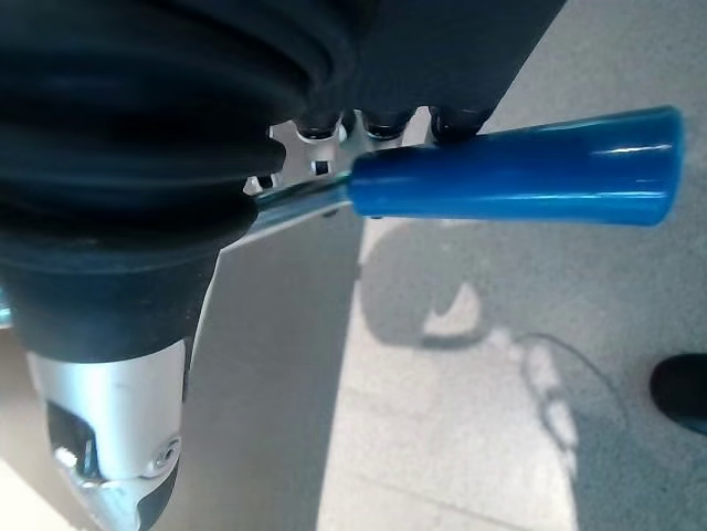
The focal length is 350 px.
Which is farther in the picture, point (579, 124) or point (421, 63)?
point (579, 124)

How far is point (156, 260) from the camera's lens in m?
0.061

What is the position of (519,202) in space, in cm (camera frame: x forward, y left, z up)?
(10.5, -5.5, 2.4)

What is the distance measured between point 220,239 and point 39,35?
0.038 metres

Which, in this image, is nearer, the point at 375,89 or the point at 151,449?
the point at 375,89

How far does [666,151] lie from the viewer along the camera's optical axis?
8.1 cm

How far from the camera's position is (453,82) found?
0.237 ft

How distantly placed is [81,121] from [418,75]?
0.189 ft

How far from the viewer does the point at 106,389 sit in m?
0.084

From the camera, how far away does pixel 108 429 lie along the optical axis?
0.089 metres

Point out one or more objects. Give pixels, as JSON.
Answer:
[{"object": "blue tapered plastic grip", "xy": [519, 166]}]

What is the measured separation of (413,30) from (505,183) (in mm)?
61

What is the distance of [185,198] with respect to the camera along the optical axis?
6.1cm

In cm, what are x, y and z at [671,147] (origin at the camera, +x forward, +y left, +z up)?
(8.0, -7.8, 3.1)

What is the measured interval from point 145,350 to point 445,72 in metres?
0.087

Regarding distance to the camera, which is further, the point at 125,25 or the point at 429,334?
the point at 429,334

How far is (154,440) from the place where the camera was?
3.91 inches

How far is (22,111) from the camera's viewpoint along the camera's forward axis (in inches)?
1.56
